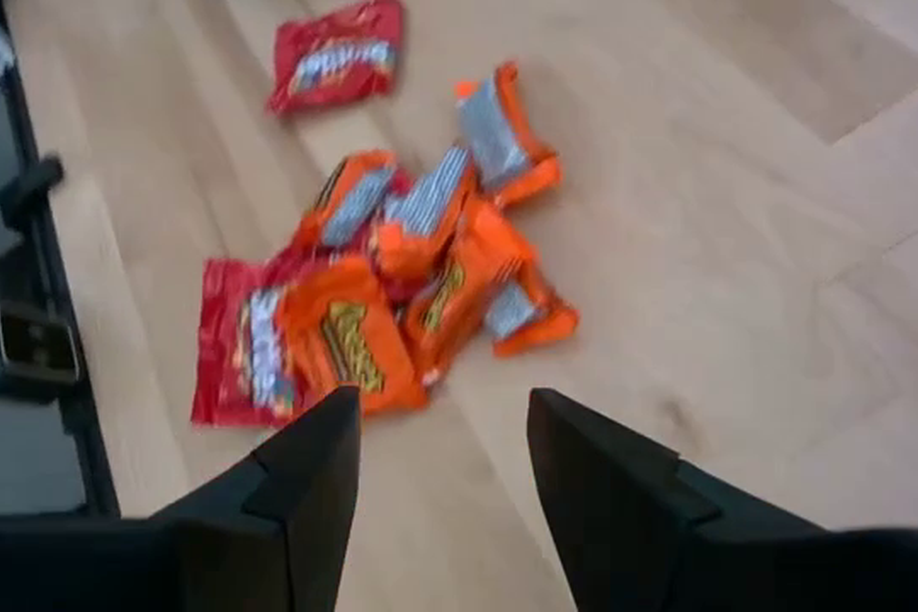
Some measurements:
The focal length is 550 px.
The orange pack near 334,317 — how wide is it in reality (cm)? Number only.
5.1
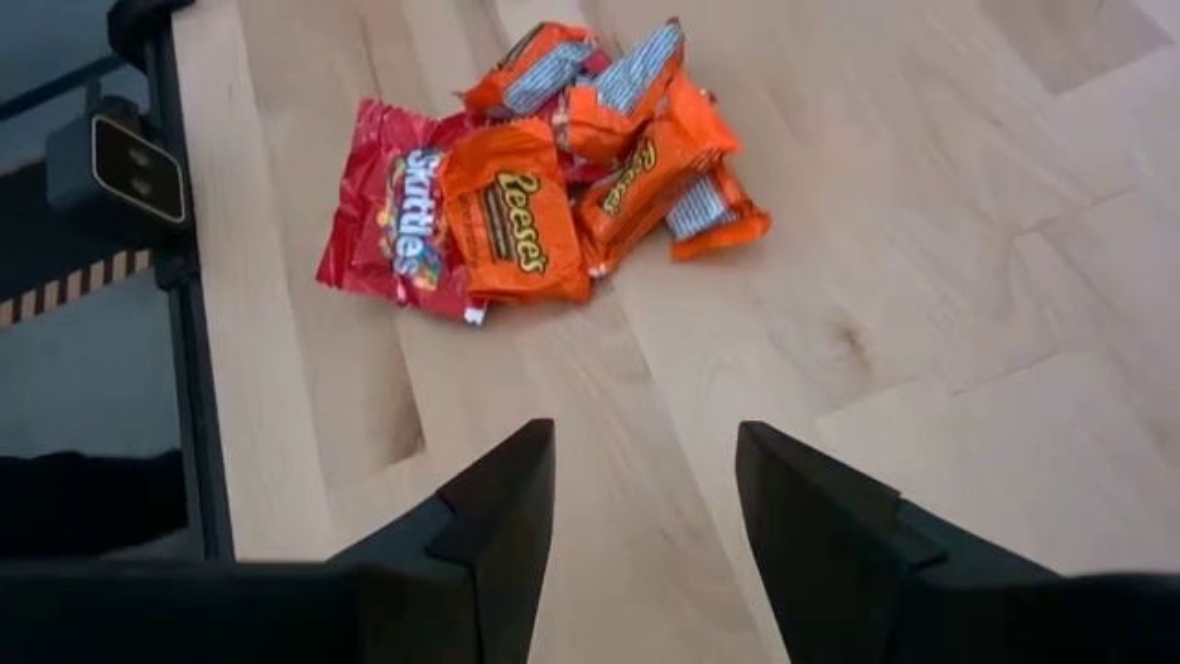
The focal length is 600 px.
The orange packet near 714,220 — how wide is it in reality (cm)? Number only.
3.7
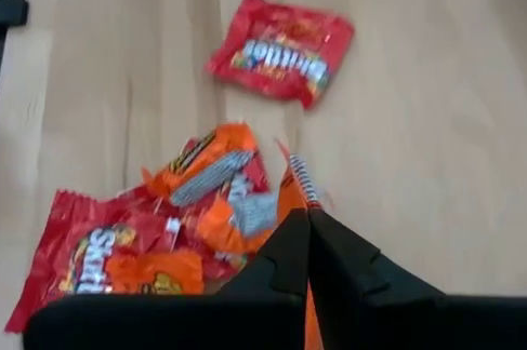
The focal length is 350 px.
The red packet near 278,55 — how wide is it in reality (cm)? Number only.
8.1
